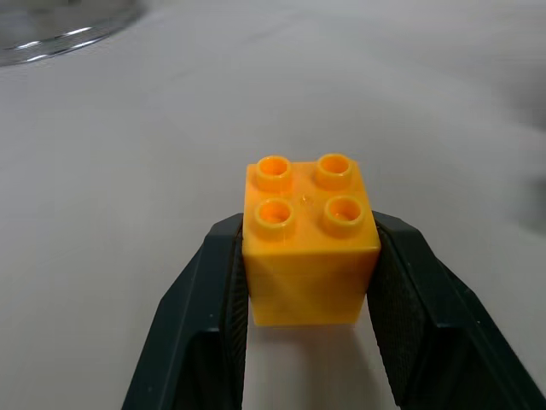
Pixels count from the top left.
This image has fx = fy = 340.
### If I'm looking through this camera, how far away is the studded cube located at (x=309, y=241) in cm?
The studded cube located at (x=309, y=241) lies at roughly 7.6 cm from the camera.

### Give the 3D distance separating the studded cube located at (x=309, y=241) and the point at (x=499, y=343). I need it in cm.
Taking depth into account, the studded cube located at (x=309, y=241) and the point at (x=499, y=343) are 3.9 cm apart.

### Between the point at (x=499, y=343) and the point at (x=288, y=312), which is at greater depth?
When the point at (x=499, y=343) and the point at (x=288, y=312) are compared by camera distance, the farther is the point at (x=288, y=312).

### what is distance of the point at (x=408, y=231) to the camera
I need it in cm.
The point at (x=408, y=231) is at a depth of 7.4 cm.

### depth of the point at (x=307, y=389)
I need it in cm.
The distance between the lens and the point at (x=307, y=389) is 9.0 cm.

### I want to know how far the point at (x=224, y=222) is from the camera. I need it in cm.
The point at (x=224, y=222) appears at a camera distance of 8.5 cm.

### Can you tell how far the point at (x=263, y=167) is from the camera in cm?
The point at (x=263, y=167) lies at roughly 8.9 cm from the camera.

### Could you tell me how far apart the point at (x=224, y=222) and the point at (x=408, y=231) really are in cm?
Going straight from the point at (x=224, y=222) to the point at (x=408, y=231) covers 4.3 cm.

